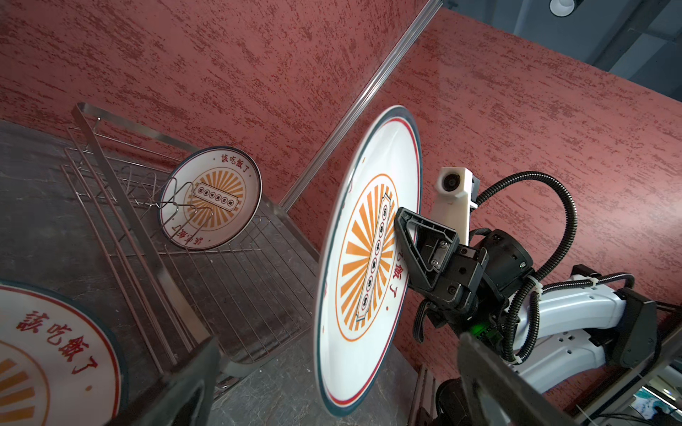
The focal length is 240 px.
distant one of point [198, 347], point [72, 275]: point [72, 275]
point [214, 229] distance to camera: 15 inches
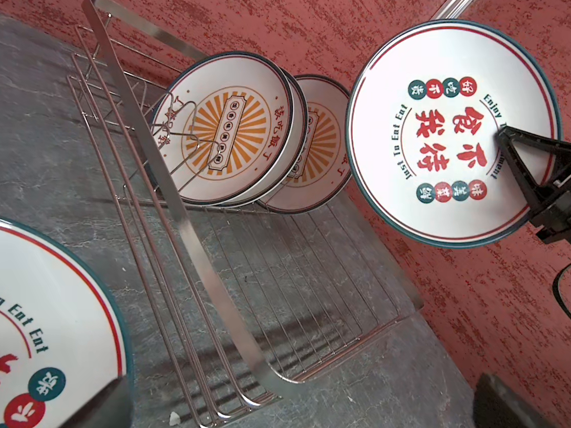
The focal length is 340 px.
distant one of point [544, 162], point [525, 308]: point [525, 308]
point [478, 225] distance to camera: 12 inches
